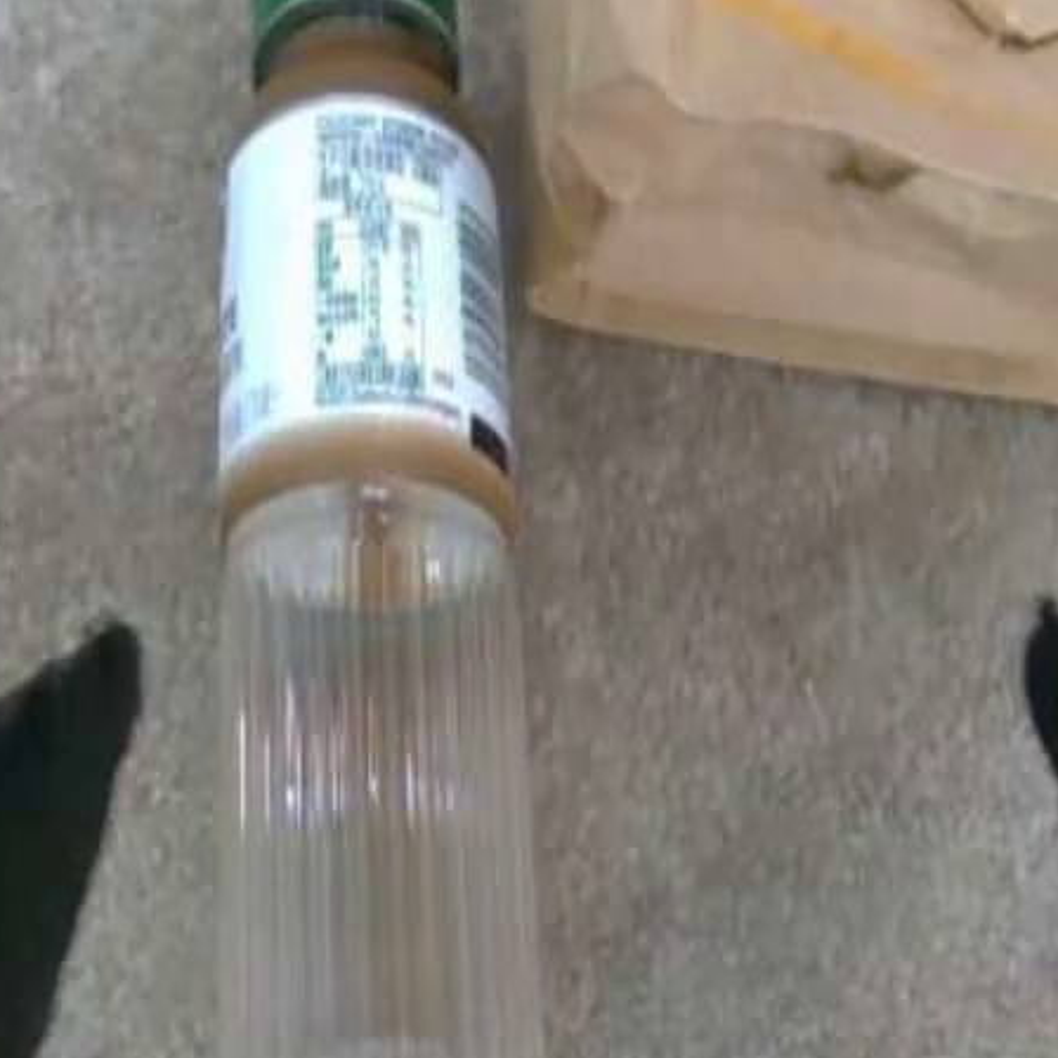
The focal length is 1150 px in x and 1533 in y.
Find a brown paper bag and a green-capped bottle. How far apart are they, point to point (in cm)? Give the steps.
Brown paper bag: at (993, 135), depth ≈ 19.1 cm
Green-capped bottle: at (374, 608), depth ≈ 18.5 cm
Gap across the image ≈ 11.9 cm
Depth gap = 19.1 − 18.5 = 0.6 cm
Distance = √(gap across the image² + depth gap²) = √(11.9² + 0.6²) = 11.9 cm
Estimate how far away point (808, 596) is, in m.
0.234
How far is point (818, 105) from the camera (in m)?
0.180
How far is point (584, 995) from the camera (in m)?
0.217
